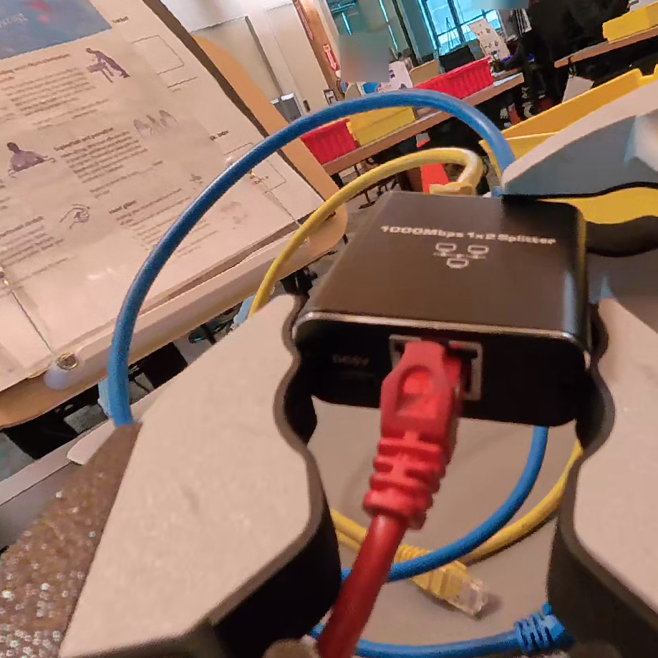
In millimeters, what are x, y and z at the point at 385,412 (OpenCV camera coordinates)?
(11, 14, 98)

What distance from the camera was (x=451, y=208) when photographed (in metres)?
0.131

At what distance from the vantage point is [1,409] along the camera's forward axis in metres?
0.408

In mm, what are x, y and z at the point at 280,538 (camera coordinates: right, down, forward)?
(-5, 26, 73)

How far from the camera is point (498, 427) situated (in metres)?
0.306

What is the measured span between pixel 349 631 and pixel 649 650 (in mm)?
47

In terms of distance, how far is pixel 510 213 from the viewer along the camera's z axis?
0.127m

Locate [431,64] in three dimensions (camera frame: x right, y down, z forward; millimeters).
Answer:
(880, -2125, 4662)

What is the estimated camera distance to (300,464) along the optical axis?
8.3cm

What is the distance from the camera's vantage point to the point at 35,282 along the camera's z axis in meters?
0.439

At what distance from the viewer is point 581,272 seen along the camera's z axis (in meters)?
0.107

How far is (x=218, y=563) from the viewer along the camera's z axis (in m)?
0.071

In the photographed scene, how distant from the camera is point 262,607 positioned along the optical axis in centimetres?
6.7
